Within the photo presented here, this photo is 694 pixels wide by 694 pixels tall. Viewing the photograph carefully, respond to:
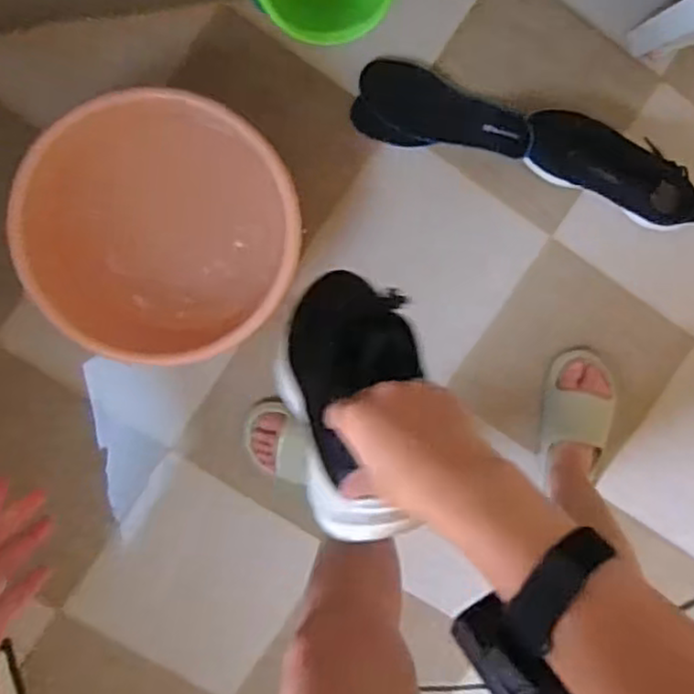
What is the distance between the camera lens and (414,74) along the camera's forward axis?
37.73 inches

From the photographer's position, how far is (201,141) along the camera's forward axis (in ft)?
3.129

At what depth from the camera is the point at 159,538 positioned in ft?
4.120

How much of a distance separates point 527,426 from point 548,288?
0.238 m

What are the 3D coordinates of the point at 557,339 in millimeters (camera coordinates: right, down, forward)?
(339, -14, 1087)

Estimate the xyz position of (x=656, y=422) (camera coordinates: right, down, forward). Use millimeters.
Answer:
(501, 121, 1089)

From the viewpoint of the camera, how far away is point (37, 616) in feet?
3.796

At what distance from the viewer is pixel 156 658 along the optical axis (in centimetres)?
124.5

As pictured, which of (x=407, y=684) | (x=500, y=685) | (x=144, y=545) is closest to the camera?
(x=500, y=685)

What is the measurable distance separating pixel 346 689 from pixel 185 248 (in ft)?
1.989

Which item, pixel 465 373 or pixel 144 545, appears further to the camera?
pixel 144 545

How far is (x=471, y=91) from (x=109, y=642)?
105.6 cm

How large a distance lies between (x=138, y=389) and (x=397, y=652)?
1461 millimetres

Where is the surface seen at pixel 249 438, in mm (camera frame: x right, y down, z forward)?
(-136, 126, 1054)

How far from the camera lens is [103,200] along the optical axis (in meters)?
0.918

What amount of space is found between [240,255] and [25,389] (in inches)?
14.06

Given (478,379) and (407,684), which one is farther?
(478,379)

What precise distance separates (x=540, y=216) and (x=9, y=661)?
3.293 ft

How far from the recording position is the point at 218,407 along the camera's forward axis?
43.17 inches

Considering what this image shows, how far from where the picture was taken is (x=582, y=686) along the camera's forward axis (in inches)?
12.61

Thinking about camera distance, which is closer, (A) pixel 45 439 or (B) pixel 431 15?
(B) pixel 431 15

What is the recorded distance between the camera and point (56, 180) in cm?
87.4

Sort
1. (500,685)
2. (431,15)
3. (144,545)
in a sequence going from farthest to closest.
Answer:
(144,545) → (431,15) → (500,685)
